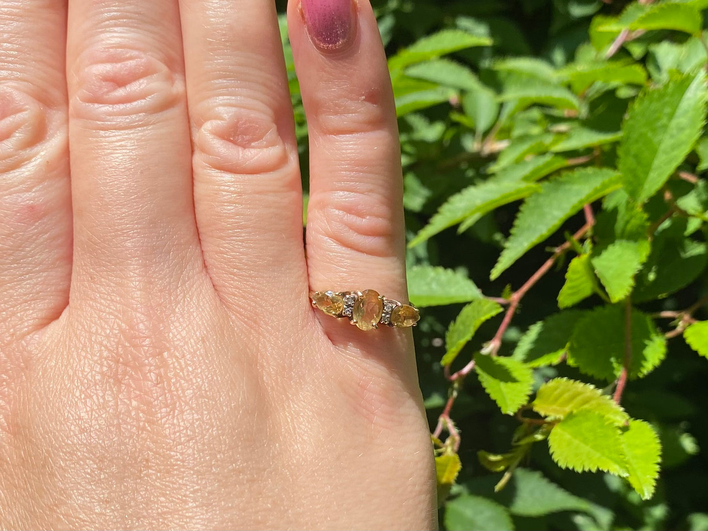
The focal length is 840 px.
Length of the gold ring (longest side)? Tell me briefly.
About 1.9 centimetres, I think.
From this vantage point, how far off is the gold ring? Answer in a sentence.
It's 14.3 centimetres away.
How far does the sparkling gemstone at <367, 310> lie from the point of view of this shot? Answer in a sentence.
The camera is 14.3 centimetres from the sparkling gemstone at <367, 310>.
